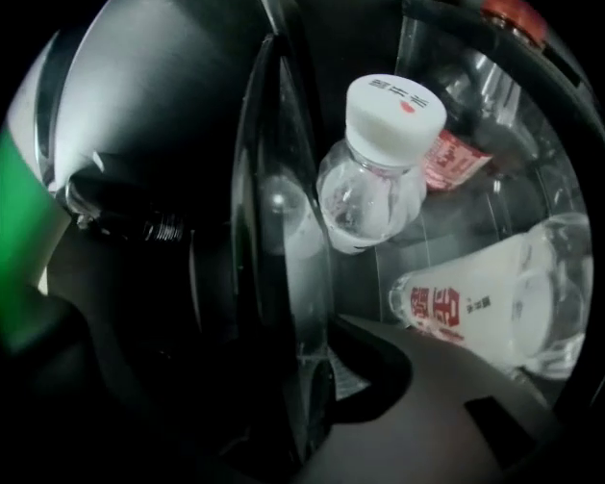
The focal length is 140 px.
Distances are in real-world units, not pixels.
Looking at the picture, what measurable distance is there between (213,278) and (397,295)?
0.34m

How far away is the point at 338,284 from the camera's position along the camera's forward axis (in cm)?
20.6

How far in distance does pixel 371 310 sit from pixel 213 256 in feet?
1.06

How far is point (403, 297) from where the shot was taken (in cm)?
11.7

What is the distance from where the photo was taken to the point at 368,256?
0.20 m

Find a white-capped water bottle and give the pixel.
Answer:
[380,168]

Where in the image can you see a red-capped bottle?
[515, 9]

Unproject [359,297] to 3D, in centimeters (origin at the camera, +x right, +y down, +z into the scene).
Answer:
(8.3, 8.2, 19.6)

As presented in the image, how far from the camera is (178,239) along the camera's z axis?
0.728 ft

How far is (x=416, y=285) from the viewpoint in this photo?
0.321ft

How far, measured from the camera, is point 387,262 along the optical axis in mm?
182

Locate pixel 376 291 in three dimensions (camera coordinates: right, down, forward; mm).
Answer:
(107, 71, 190)

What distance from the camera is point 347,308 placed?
19.9cm

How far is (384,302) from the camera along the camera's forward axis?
0.18 m
